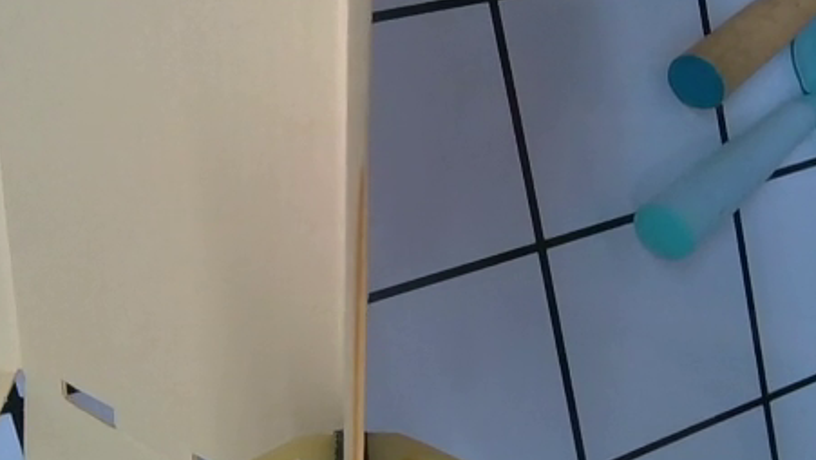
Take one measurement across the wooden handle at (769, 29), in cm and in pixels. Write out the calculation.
Physical size ≈ 2.1 cm
Opposite edges: (751, 4), (783, 47)
Size in pixels = √((783 - 751)² + (47 - 4)²) = 54 px
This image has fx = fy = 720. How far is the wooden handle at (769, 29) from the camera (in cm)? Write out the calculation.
Distance from the camera = focal length × physical size / size in pixels = 720 × 2.1 / 54 = 28.0 cm
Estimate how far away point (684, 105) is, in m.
0.304
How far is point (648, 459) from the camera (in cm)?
30.7
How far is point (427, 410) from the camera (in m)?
0.275
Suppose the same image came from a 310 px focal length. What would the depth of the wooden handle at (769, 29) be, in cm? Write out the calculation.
Distance from the camera = focal length × physical size / size in pixels = 310 × 2.1 / 54 = 12.1 cm
